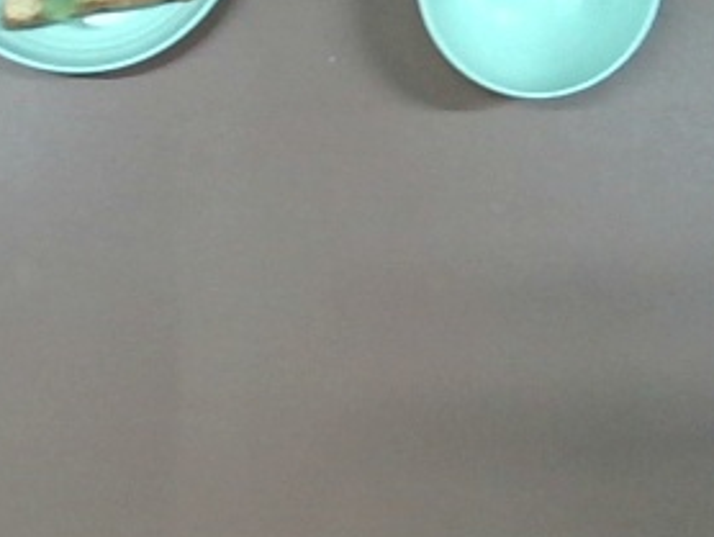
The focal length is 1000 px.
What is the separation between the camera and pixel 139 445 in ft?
2.020

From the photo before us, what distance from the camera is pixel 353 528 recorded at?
2.090ft

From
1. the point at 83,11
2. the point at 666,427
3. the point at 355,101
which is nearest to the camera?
the point at 83,11

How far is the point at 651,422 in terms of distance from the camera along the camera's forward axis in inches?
25.75

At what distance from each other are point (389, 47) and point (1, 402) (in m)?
0.325

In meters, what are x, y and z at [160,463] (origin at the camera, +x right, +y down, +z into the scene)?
(-0.125, 0.124, 0.618)

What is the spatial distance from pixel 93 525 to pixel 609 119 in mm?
409

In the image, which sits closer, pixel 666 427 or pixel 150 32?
pixel 150 32

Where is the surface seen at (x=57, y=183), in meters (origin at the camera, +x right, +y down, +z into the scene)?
(-0.184, -0.052, 0.595)

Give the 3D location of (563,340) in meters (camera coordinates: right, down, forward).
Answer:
(0.127, 0.045, 0.643)

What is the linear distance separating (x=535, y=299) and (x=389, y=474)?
0.468 ft

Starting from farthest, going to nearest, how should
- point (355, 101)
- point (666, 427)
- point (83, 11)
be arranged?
point (666, 427), point (355, 101), point (83, 11)

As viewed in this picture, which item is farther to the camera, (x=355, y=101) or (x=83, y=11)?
(x=355, y=101)

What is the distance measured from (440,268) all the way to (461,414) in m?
0.094

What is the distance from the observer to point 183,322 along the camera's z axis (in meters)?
0.613

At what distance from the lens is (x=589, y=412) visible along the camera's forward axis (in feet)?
2.128

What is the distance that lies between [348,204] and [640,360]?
20.9cm

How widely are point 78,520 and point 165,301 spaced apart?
5.97 inches

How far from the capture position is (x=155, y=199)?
0.604 meters

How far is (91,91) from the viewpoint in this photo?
59.3 centimetres

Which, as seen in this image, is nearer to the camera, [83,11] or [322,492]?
[83,11]

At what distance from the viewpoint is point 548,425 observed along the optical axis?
25.44 inches

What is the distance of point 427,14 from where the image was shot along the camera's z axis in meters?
0.560
